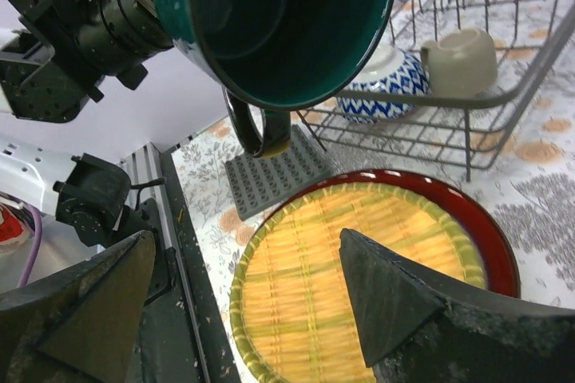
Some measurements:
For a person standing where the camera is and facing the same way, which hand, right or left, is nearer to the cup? right
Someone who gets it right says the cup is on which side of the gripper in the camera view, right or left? right
